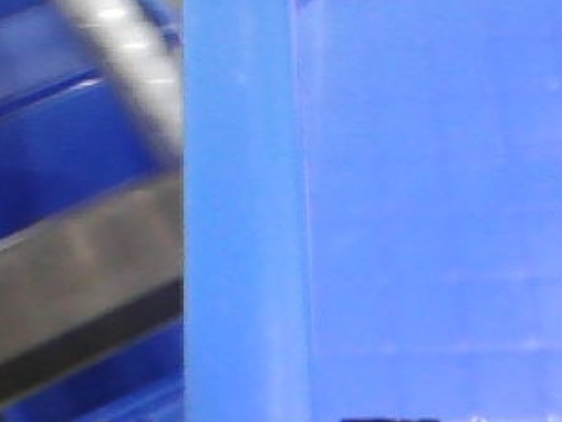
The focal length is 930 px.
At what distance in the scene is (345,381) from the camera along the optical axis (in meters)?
0.275

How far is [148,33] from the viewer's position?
1.803ft

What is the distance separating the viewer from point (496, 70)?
31.0 cm

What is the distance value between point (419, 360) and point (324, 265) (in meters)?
0.044

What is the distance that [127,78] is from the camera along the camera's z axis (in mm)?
521

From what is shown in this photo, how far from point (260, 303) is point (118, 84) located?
0.428 metres

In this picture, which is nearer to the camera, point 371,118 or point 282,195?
point 282,195

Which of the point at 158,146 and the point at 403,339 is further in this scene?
the point at 158,146

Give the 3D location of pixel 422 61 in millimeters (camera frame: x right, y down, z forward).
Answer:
(47, -50, 314)

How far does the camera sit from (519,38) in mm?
315

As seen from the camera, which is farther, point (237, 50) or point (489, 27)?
point (489, 27)

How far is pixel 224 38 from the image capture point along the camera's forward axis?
14.2 centimetres

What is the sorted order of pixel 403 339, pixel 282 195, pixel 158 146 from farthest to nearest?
pixel 158 146 → pixel 403 339 → pixel 282 195

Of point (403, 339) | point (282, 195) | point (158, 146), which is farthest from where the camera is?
point (158, 146)

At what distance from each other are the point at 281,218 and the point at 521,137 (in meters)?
0.193

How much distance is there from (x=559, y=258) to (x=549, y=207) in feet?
0.056

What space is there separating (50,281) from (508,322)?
0.708 ft

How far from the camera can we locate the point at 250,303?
11.5 cm

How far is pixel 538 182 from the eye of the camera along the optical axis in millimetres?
291

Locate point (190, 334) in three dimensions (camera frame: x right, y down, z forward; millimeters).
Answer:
(-11, 15, 115)

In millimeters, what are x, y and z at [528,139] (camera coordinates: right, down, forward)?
(78, -23, 299)

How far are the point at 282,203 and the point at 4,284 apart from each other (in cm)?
30.3

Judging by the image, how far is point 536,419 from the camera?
26.2cm
